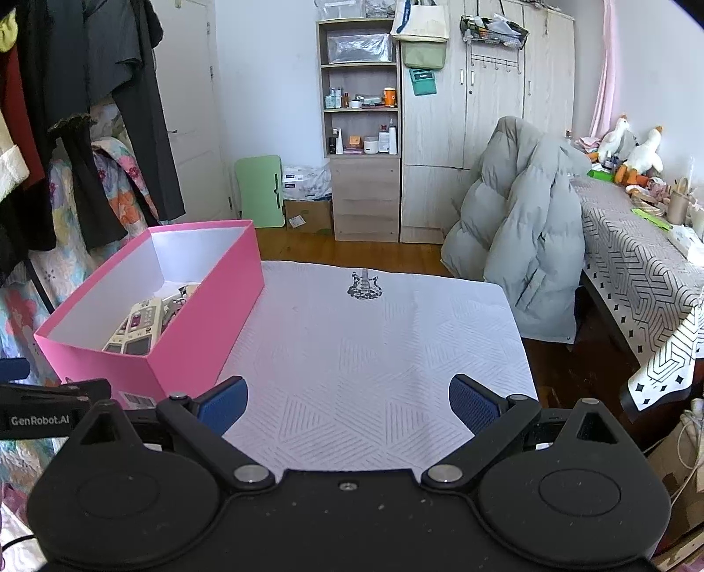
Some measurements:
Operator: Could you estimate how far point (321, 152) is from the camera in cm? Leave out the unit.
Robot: 221
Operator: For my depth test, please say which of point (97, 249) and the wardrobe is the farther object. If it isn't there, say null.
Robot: wardrobe
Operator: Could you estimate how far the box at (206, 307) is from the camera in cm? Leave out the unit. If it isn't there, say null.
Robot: 34
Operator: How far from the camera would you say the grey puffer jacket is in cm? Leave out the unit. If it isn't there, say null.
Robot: 78
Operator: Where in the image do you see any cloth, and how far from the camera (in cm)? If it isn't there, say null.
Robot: (374, 343), 41 centimetres
